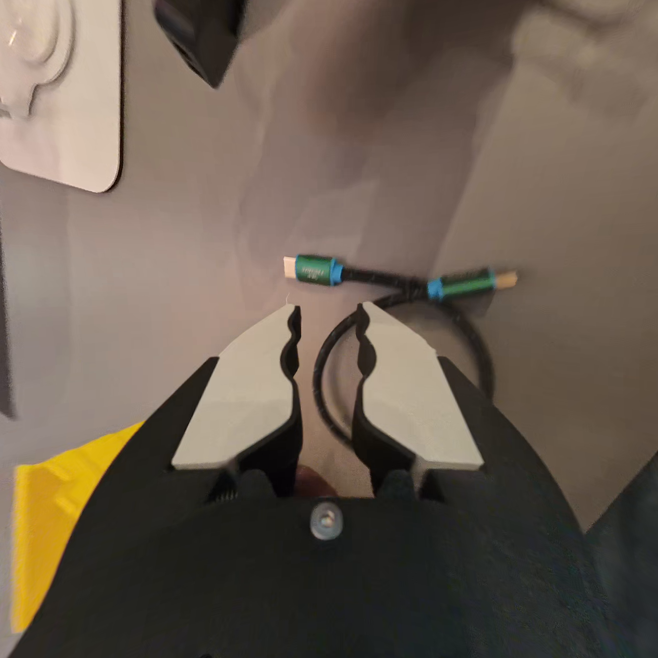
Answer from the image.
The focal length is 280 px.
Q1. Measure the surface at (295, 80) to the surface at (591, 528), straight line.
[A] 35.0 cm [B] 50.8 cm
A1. [A]

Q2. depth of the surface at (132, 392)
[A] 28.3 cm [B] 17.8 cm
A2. [A]

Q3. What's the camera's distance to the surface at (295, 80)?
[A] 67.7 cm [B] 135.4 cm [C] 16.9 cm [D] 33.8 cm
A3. [C]

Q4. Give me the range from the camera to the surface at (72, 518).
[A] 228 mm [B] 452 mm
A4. [A]

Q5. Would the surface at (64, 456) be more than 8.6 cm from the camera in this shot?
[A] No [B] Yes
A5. [B]

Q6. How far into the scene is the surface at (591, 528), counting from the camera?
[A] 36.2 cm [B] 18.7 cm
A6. [B]

